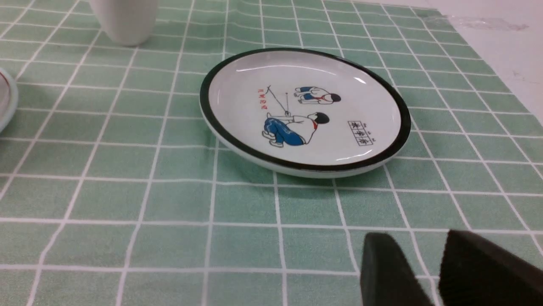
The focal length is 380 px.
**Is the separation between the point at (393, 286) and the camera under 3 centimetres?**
no

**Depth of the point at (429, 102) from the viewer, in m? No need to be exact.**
The point at (429, 102) sits about 0.42 metres away.

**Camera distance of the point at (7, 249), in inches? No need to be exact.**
Roughly 9 inches.

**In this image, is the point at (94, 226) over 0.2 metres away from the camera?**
yes

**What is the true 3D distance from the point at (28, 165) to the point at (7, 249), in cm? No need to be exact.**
Roughly 8 centimetres in a straight line.

